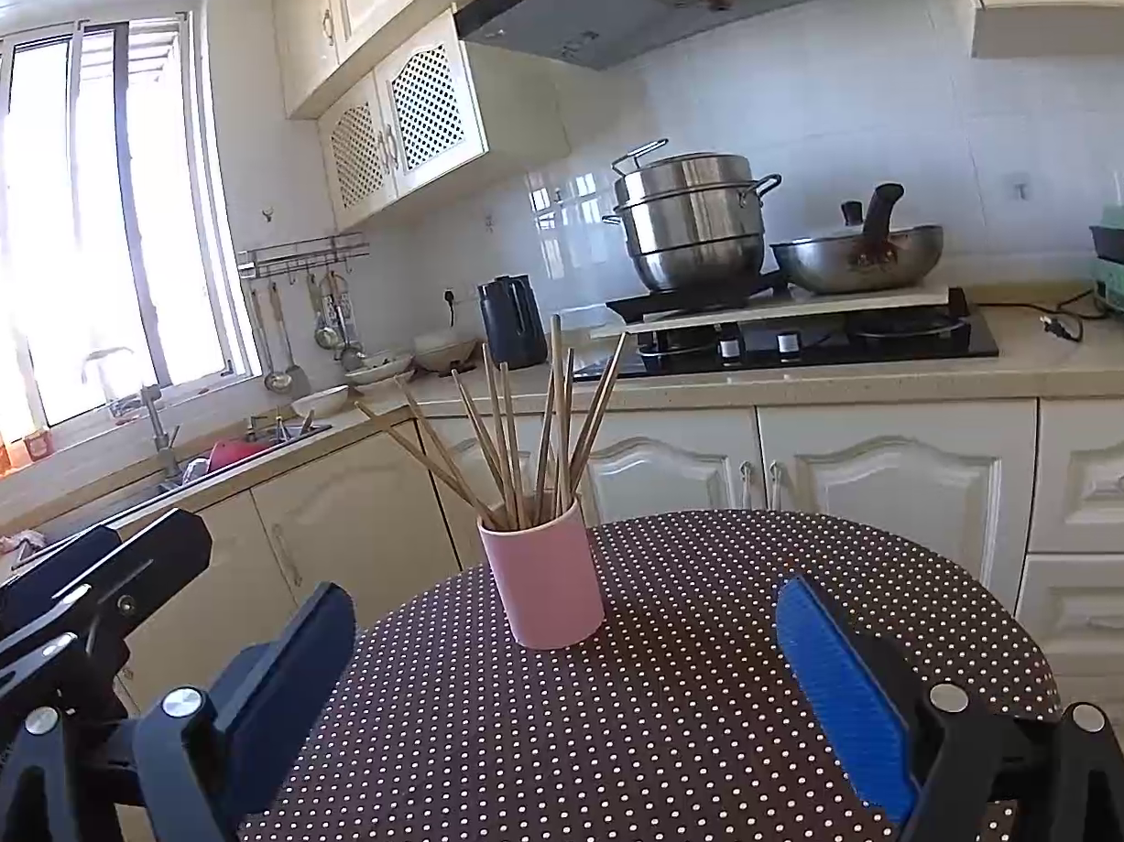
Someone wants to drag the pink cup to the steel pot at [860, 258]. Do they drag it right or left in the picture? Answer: Right.
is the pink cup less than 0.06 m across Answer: No.
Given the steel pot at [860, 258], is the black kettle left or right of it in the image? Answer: Left.
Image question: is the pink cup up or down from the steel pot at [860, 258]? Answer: Down.
